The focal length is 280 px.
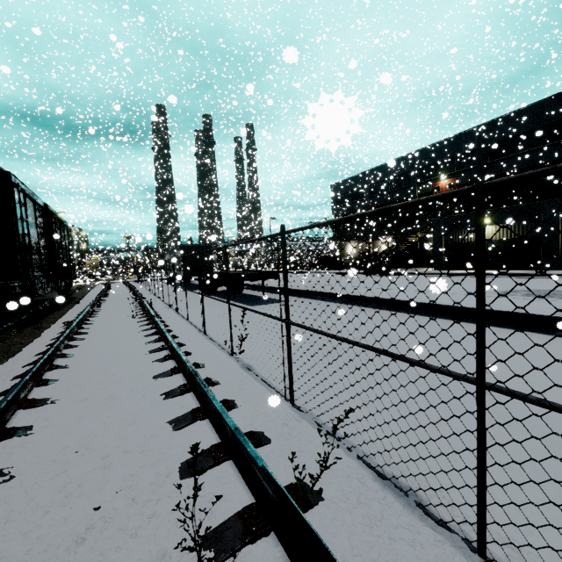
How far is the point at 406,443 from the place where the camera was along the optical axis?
2.62 metres

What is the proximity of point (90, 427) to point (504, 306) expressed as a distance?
32.8 ft

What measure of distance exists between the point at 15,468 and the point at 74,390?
66.8 inches

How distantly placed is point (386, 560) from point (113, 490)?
1.96 metres

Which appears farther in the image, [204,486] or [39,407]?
[39,407]

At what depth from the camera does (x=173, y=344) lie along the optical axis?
5.29m

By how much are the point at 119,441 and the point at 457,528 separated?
113 inches

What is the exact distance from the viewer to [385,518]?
1.79 metres

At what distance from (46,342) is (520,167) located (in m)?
37.6

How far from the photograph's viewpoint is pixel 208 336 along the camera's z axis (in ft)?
22.0

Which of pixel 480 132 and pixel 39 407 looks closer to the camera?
pixel 39 407

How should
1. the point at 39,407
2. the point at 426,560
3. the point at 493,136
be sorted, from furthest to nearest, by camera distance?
the point at 493,136 > the point at 39,407 > the point at 426,560

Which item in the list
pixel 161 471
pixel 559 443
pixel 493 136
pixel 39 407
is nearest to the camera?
pixel 161 471

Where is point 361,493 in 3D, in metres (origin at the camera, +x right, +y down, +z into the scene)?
(0.57, 1.50, 1.98)

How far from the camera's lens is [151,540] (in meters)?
1.75

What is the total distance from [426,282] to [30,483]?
66.8 feet

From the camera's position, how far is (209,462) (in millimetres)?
2328

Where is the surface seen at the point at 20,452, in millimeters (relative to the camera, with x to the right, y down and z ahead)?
(-2432, 1604, 2625)

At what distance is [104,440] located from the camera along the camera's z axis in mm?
2787

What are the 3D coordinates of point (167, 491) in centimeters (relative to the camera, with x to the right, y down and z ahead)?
(-85, 157, 210)

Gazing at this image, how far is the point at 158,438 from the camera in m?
2.77

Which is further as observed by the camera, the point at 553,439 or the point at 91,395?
the point at 91,395

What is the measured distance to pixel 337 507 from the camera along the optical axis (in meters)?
1.84
